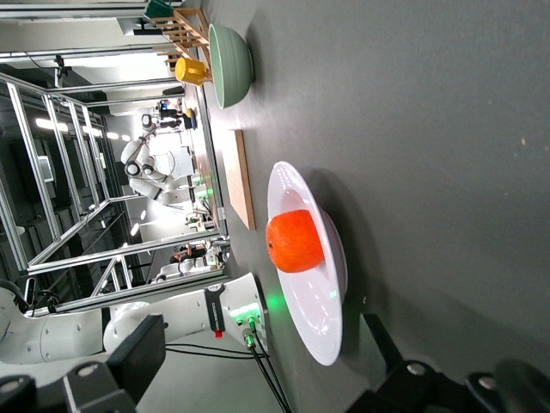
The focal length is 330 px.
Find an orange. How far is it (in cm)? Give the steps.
Position in the image: (295, 241)
Endpoints: (283, 212), (302, 271)
Size in the image = √((302 - 283)² + (271 - 212)²) = 62 px
Physical size ≈ 6.4 cm
Distance = focal length · physical size / size in the image = 330 · 6.4 / 62 = 34.1 cm
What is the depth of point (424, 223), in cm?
19.9
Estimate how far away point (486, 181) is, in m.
0.152
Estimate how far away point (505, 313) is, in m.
0.154
